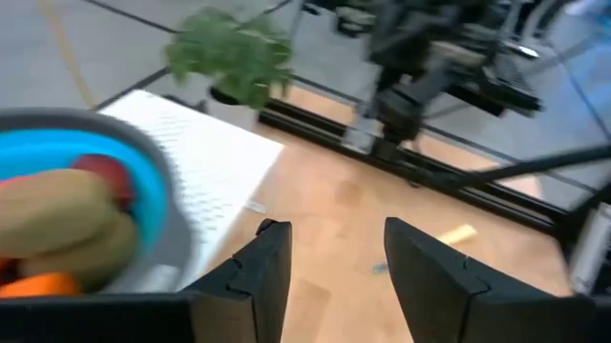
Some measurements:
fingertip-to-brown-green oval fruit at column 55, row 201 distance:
171 mm.
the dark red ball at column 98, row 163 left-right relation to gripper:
Left.
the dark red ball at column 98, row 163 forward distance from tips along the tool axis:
125 mm.
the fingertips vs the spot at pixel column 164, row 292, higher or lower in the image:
Higher.
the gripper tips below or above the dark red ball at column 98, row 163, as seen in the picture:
Below.
